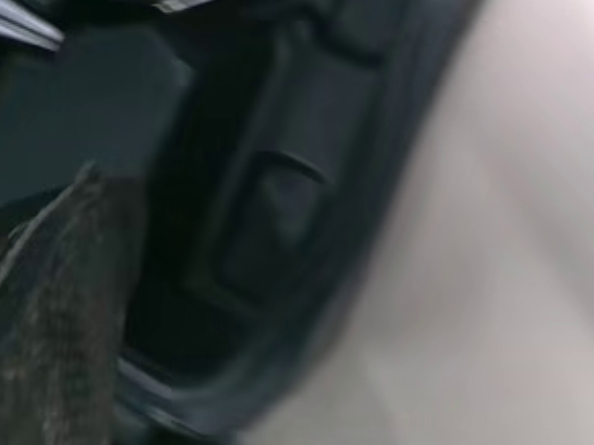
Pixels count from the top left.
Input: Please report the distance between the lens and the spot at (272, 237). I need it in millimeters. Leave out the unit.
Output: 119
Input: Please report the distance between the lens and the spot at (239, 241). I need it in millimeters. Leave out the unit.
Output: 120
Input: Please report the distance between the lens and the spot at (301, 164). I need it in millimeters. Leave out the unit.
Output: 116
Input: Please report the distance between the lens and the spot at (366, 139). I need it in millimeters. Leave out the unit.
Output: 113
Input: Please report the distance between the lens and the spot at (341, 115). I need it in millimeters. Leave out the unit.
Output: 113
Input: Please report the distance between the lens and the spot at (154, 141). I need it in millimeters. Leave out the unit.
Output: 116
